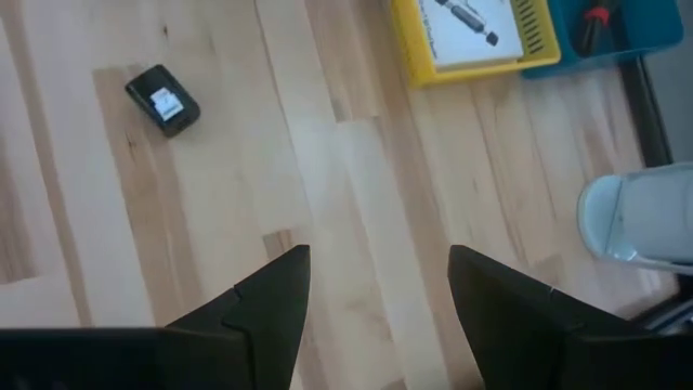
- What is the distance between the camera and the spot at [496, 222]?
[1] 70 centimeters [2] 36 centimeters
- 2
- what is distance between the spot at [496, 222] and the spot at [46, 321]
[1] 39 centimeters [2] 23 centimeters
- 1
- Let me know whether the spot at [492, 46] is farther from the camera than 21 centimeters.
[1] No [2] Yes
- 2
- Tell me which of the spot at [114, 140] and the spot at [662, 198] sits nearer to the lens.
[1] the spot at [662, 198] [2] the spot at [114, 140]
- 2
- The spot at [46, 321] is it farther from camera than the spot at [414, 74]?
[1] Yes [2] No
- 2
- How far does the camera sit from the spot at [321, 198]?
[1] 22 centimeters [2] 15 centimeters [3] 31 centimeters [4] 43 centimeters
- 3
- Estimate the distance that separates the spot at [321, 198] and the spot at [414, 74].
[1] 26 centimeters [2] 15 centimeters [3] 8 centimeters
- 2
